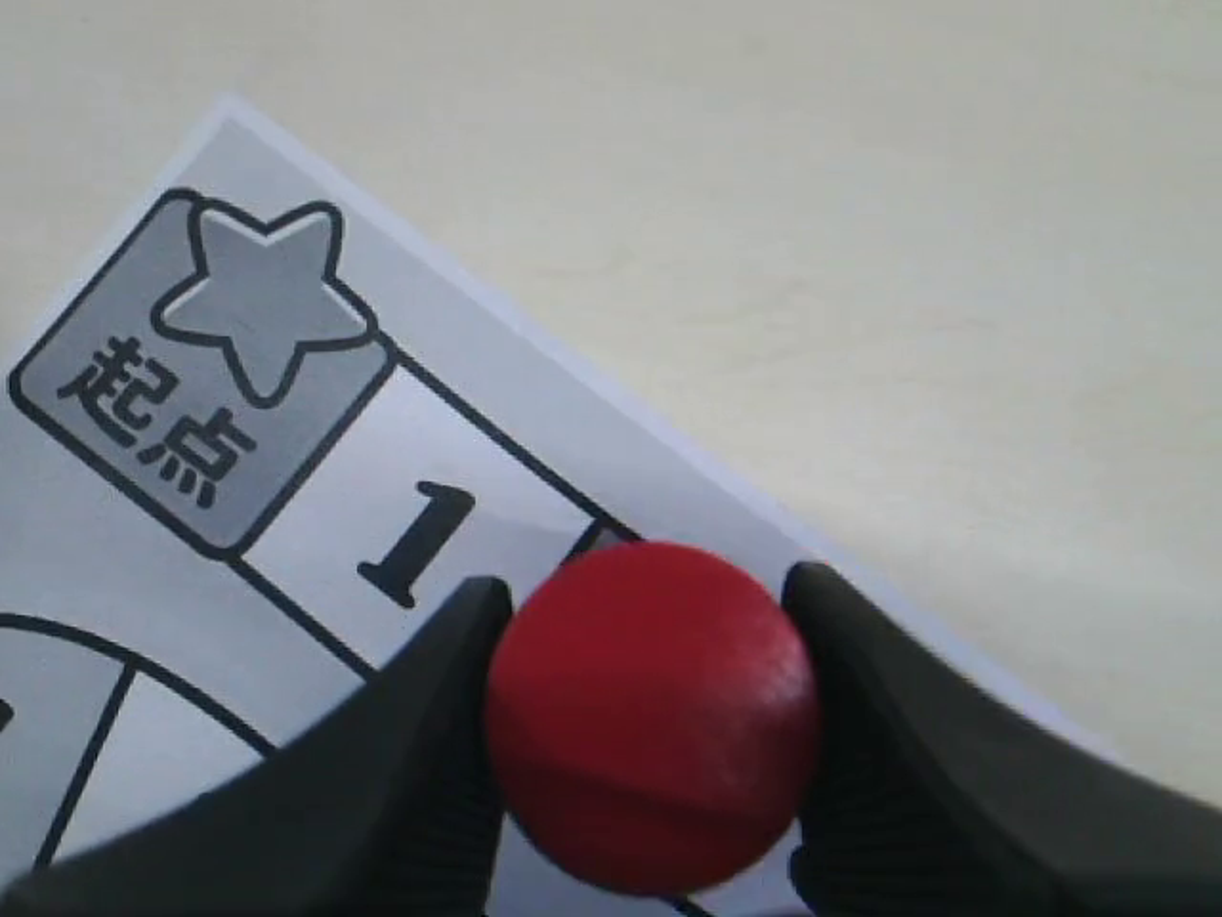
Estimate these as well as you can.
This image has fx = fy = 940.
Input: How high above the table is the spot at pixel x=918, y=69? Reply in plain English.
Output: It's 0 mm up.
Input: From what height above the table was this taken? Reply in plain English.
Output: The camera is at 166 mm.
